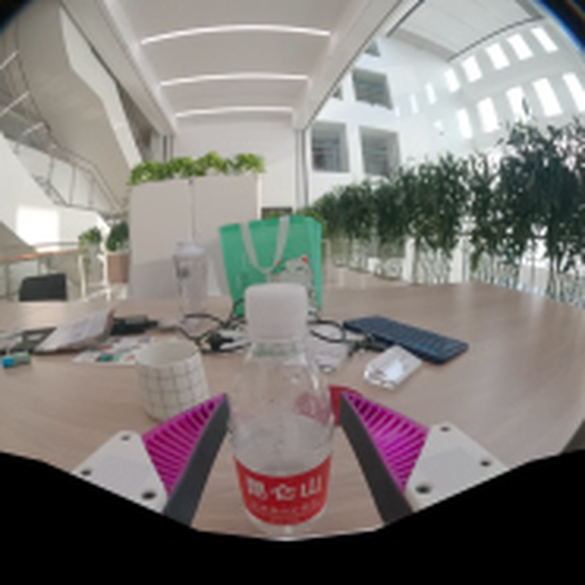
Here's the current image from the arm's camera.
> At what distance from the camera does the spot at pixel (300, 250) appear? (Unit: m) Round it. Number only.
0.68
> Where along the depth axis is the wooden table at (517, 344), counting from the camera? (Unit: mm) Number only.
416
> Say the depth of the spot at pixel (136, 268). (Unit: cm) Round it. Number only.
103
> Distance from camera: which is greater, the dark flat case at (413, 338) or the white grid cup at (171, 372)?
dark flat case
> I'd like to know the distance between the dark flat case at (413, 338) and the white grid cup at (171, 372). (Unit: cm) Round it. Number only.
42
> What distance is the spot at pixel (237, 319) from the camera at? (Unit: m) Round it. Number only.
0.65
